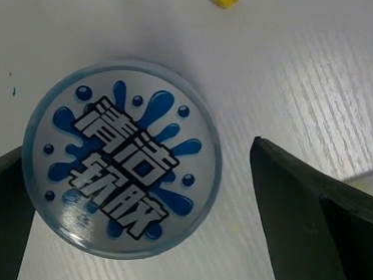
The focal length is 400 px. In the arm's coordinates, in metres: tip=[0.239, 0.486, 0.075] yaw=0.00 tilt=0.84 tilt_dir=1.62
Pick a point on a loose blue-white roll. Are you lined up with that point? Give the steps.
Loose blue-white roll: pixel (121, 159)
Going straight down, the gripper lands at: (146, 148)
Error right in the image: about -0.004 m
Error up in the image: about 0.001 m
Image right, in the arm's axes = (cos(yaw), sin(yaw)) = (cos(0.00), sin(0.00)) = (1.000, 0.000)
Image up, in the arm's axes = (-sin(yaw), cos(yaw)) = (0.000, 1.000)
Move = error right * image right + error up * image up = -0.004 * (1.000, 0.000) + 0.001 * (0.000, 1.000) = (-0.004, 0.001) m
New position = tip + move = (0.239, 0.486) + (-0.004, 0.001) = (0.235, 0.487) m
Distance to move = sqrt((-0.004)^2 + 0.001^2) = 0.004 m
Lined up (within 0.02 m)? 0.004 < 0.02, so yes
